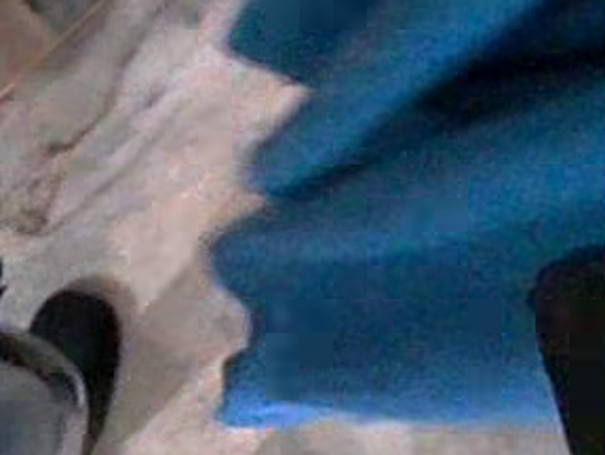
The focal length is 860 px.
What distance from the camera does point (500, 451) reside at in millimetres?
653

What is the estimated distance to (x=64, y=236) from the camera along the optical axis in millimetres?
592

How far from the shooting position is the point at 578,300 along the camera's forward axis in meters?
0.098

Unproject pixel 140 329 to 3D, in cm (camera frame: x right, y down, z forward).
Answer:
(-11.6, 7.3, 60.1)

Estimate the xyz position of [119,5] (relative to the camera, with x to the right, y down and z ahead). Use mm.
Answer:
(-133, -160, 611)

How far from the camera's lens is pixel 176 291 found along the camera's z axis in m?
0.609

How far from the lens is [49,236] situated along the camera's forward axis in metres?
0.590

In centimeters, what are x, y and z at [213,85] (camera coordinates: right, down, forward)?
(-6.5, -10.3, 62.4)

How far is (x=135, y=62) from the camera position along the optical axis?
0.612m

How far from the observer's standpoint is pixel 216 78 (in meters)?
0.624

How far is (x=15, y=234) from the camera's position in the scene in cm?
58.4

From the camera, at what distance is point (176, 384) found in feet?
1.982
